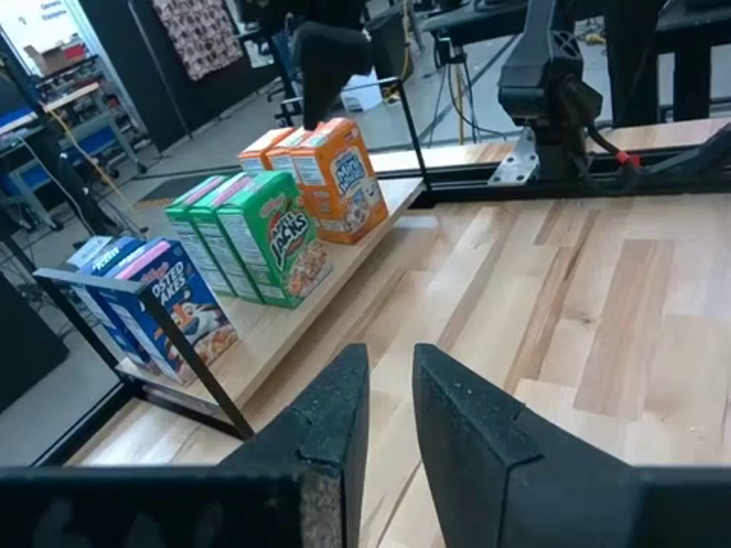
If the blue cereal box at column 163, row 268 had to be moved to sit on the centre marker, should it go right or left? Right.
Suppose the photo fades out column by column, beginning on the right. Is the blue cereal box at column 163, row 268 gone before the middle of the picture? No.
